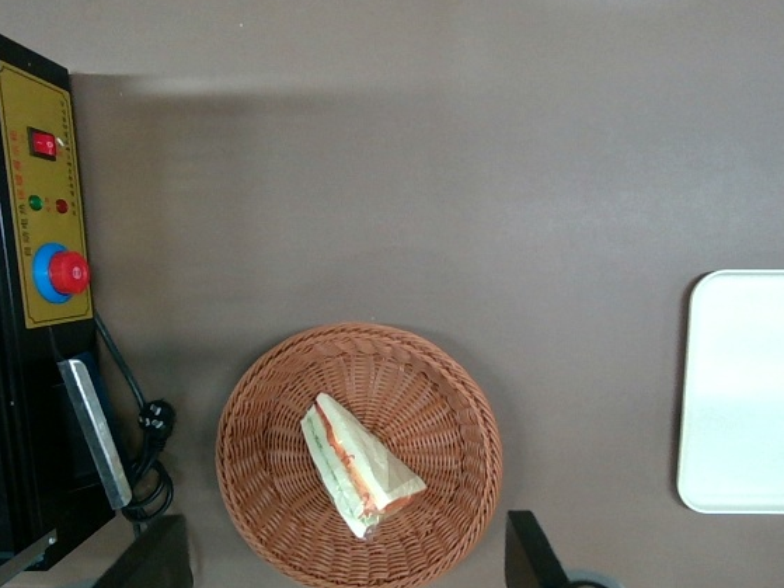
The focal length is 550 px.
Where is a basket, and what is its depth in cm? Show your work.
Location: (442, 540)
Edges: (240, 380), (477, 538)
Size in the image = sqrt((477 - 240)**2 + (538 - 380)**2) = 285 px
True size ~ 29.1 cm
Depth = focal length * true size / size in the image = 550 * 29.1 / 285 = 56.2 cm
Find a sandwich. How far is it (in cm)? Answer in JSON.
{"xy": [359, 468], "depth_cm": 51.2}
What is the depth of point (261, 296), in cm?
59.1
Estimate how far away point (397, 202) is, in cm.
57.1
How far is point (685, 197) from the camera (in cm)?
55.8
